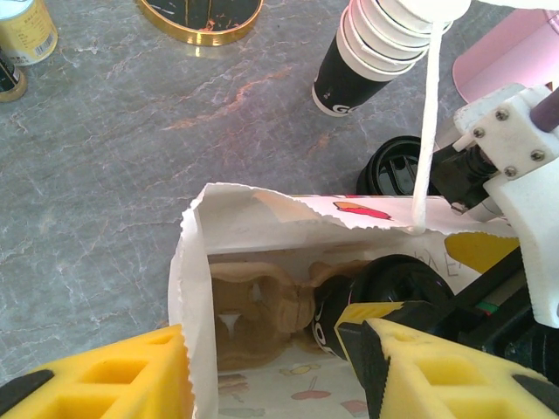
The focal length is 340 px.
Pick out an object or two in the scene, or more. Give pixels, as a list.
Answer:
- takeout coffee [389, 284]
- handle [426, 131]
- bag [262, 205]

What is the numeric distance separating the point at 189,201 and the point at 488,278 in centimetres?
28.4

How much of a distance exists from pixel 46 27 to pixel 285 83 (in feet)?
0.834

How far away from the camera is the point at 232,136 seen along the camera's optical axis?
0.388 meters

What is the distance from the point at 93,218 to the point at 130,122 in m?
0.108

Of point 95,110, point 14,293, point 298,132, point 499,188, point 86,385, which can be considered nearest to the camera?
point 86,385

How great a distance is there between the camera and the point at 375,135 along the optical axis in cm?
44.4

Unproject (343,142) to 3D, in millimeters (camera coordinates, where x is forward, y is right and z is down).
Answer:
(427, 85, -84)

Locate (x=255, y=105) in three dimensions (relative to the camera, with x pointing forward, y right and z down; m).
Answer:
(0.406, -0.023, -0.124)

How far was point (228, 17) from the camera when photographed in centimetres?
40.3

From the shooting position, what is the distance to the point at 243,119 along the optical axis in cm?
39.7

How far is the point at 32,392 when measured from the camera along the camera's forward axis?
59 mm

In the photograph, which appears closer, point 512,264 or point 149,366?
point 149,366

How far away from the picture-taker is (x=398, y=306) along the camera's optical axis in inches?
5.99

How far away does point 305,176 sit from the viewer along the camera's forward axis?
0.400m

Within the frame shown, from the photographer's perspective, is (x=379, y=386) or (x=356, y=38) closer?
(x=379, y=386)

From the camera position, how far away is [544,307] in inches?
4.60

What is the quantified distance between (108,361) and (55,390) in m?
0.013
